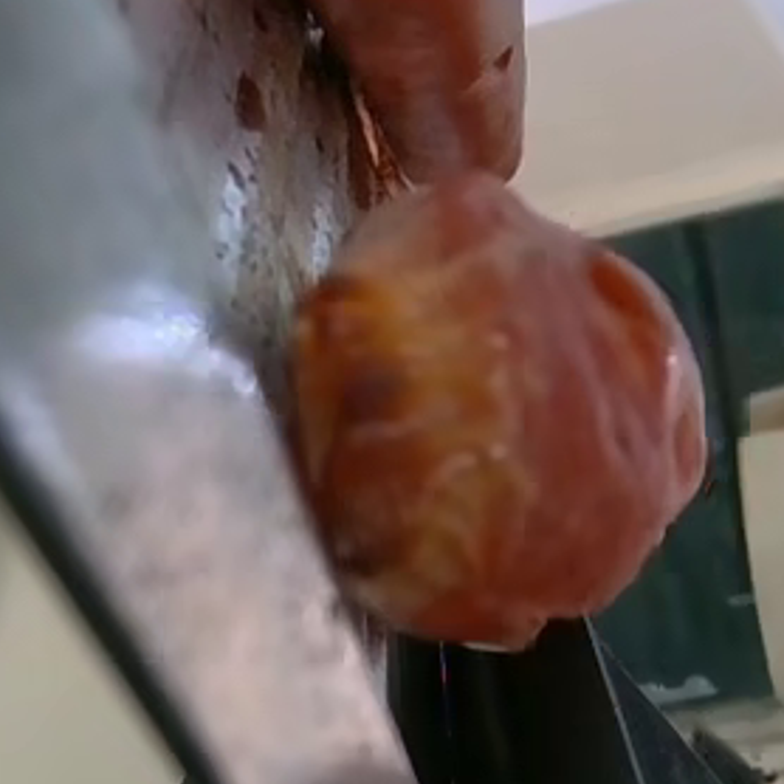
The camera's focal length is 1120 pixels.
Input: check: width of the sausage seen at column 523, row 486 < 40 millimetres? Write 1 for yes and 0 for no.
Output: 1
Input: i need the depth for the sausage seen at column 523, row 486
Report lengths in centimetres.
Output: 5.9 centimetres
